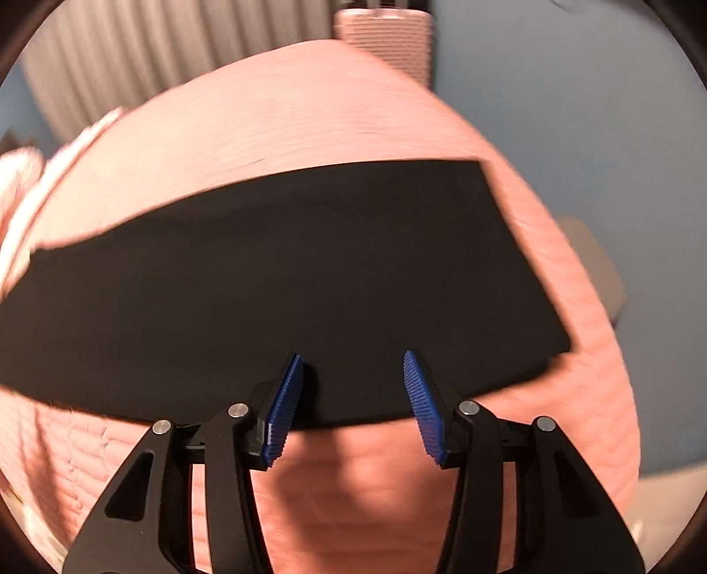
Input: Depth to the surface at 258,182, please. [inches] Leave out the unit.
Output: 8.1
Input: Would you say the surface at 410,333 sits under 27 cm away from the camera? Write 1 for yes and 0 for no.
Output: 1
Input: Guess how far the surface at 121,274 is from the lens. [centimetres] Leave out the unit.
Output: 17.4
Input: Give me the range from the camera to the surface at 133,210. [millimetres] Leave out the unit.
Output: 230
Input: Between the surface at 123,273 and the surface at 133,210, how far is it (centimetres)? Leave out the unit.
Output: 11.3
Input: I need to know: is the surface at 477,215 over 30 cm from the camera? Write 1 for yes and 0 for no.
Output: 0
